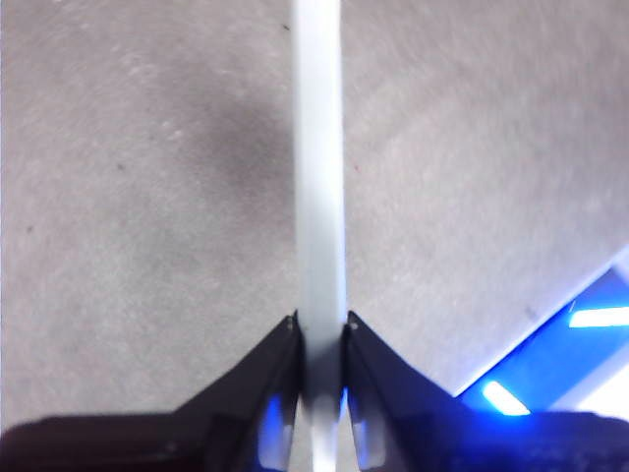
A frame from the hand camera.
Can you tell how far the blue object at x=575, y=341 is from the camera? The estimated depth of the blue object at x=575, y=341 from the camera is 28.0 cm.
